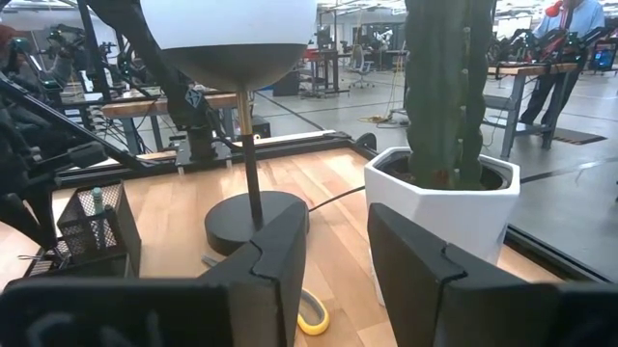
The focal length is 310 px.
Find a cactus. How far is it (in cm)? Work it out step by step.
Pixel: (454, 92)
Endpoints: (407, 94), (482, 94)
Span in pixels = 482 - 407 = 75 px
Actual span ≈ 6.1 cm
Depth = focal length × actual span / span in pixels = 310 × 6.1 / 75 = 25.2 cm
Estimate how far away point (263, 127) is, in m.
2.709
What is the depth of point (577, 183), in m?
2.565
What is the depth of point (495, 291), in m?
0.045
